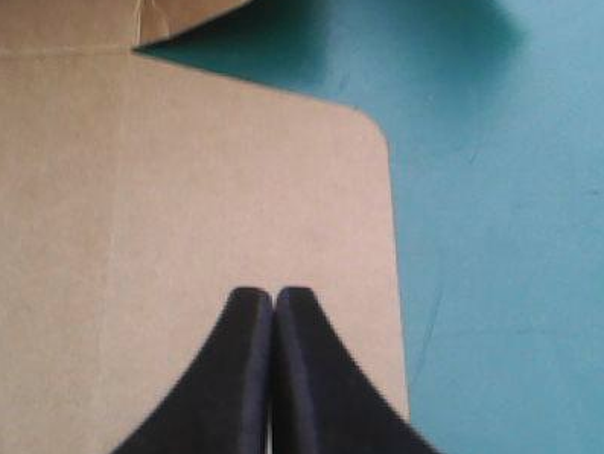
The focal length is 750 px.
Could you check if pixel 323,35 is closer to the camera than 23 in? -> yes
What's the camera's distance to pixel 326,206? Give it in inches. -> It's 10.8 in away.
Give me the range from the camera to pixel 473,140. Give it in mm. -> Estimated at 285 mm.
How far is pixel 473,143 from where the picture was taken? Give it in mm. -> About 285 mm.
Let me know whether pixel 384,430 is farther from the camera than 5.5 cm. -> yes
